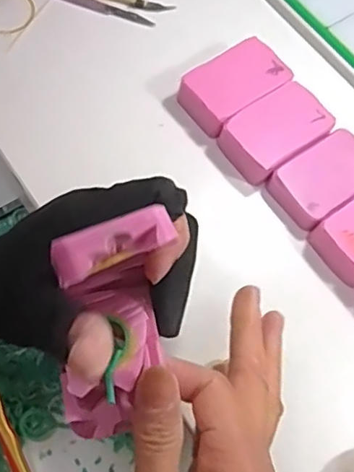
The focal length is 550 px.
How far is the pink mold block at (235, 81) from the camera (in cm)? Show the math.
Edges: (189, 115), (272, 50)
Actual size ≈ 7.6 cm
Apparent size = √((272 - 189)² + (115 - 50)²) = 105 px
Distance from the camera = focal length × actual size / apparent size = 550 × 7.6 / 105 = 39.8 cm
